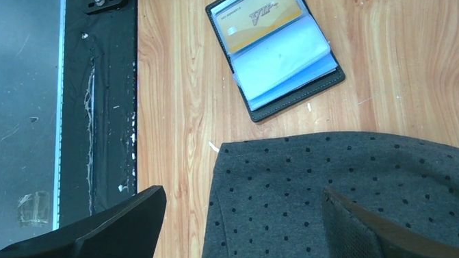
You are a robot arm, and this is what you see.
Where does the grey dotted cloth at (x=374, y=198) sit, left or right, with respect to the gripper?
Hmm, right.
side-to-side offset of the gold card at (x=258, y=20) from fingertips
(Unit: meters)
It comes to 0.013 m right.
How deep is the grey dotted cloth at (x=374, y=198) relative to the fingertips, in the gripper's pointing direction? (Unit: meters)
It's 0.054 m.
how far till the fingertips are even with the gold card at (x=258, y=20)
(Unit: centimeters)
Roughly 23.6 cm ahead of the tips.
